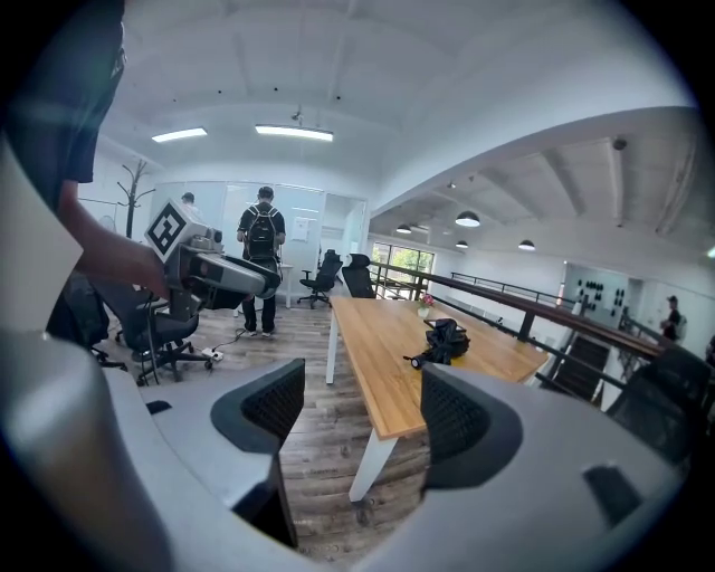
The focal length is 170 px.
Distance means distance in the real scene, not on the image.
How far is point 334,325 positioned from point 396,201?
254.8 cm

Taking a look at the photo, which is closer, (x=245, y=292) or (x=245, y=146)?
(x=245, y=292)

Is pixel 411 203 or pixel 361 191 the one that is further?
pixel 411 203

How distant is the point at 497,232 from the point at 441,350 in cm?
677.9

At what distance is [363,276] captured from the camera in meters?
2.052

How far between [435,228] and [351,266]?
206.01 inches

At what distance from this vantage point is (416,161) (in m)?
2.073

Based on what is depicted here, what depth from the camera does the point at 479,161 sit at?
1183 mm

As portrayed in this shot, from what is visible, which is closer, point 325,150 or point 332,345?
point 332,345

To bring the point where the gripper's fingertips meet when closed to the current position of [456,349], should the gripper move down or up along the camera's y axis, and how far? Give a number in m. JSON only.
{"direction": "down", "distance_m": 0.204}

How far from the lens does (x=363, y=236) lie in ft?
12.329

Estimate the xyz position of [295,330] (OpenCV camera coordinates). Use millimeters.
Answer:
(-864, 659, 2127)

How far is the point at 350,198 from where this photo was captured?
136.24 inches

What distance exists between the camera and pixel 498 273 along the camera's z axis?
5.248 m

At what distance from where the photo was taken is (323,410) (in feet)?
3.312

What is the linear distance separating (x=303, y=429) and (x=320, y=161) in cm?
409.9

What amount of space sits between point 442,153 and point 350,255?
5.270ft

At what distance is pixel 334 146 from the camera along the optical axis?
2984 millimetres

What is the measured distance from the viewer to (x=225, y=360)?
4.097 feet

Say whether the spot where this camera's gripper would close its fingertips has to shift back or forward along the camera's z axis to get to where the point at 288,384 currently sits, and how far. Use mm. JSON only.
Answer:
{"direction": "back", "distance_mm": 36}

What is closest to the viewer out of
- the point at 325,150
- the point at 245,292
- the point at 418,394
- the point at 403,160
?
the point at 245,292

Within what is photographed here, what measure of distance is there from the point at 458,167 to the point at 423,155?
730 millimetres

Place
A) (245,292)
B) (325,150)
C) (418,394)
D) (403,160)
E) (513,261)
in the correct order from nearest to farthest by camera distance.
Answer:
(245,292)
(418,394)
(403,160)
(325,150)
(513,261)

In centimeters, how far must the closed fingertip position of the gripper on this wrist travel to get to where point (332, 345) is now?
124.7

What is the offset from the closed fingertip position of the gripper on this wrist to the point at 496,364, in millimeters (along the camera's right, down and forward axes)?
(556, 286, 423)

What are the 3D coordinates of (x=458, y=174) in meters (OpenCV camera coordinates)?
(1.090, -1.176, 1.538)

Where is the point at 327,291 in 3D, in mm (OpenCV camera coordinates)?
(-657, 207, 3389)
